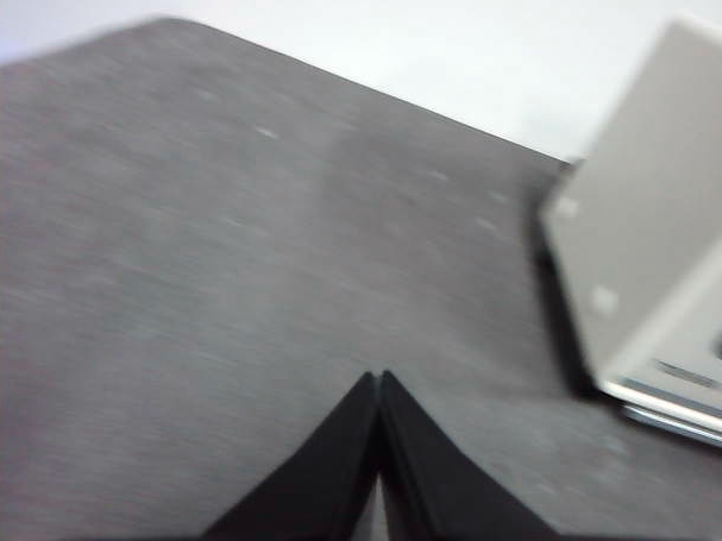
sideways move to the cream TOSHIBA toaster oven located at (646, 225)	14.9 centimeters to the right
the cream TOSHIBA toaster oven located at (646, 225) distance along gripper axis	18.6 centimeters
